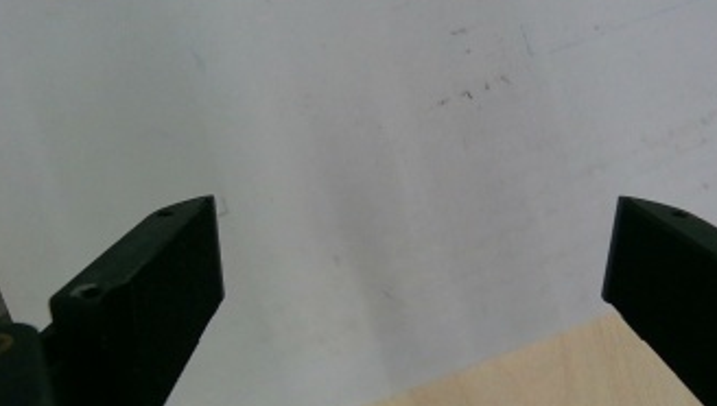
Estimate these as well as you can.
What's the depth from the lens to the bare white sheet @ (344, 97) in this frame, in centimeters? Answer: approx. 20.5 centimeters
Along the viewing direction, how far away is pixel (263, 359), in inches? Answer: approx. 8.4 inches
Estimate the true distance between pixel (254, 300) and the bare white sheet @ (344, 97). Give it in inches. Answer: approx. 3.8 inches
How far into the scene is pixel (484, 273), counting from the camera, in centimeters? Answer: approx. 21.4 centimeters
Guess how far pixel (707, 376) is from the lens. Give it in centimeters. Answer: approx. 7.5 centimeters
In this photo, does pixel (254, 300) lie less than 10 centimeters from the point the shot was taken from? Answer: no
